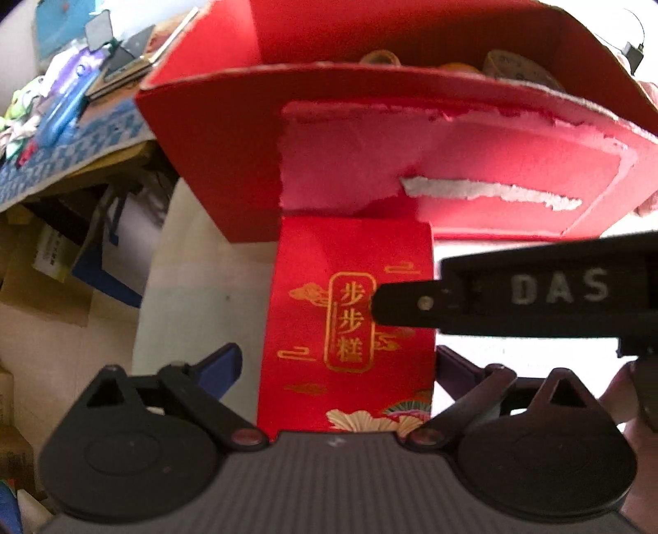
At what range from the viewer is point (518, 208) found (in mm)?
153

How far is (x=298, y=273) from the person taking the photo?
0.480 ft

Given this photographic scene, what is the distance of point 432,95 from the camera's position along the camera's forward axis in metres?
0.088

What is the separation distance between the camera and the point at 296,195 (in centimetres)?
14.6

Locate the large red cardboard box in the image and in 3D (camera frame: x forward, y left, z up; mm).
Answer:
(230,136), at (107, 43, 54)

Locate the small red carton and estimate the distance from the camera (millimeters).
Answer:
(350, 325), 138 millimeters

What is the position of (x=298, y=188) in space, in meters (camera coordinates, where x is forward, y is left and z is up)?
(0.140, 0.019, 0.040)

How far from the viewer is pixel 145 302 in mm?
191

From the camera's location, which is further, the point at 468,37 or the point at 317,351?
the point at 468,37

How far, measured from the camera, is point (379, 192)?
0.144m

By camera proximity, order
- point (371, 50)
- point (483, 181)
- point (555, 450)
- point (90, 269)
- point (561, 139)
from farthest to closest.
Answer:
point (90, 269) > point (371, 50) > point (483, 181) > point (561, 139) > point (555, 450)

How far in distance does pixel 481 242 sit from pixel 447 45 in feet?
0.638

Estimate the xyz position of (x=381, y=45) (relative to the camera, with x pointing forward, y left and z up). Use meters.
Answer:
(0.223, -0.039, 0.209)

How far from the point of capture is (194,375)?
0.310ft

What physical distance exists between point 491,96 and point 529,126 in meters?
0.025

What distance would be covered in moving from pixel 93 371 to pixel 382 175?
1.347 m

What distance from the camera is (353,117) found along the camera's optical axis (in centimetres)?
9.9

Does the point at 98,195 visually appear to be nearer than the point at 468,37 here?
No

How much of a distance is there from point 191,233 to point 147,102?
0.132 m
